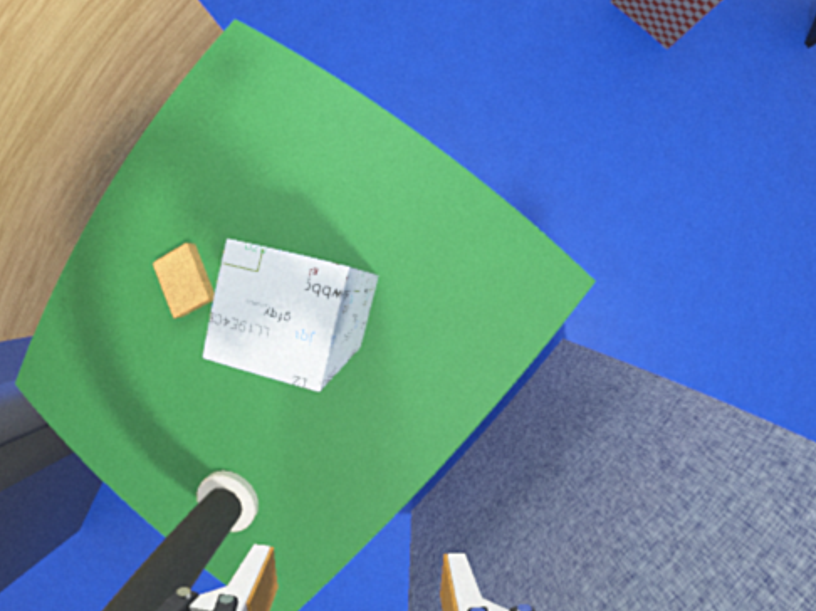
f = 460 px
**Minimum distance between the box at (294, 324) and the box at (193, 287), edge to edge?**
10.7 cm.

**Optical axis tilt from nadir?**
3 degrees.

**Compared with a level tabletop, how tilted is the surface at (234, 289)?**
0 degrees.

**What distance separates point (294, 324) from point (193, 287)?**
29.7 cm.

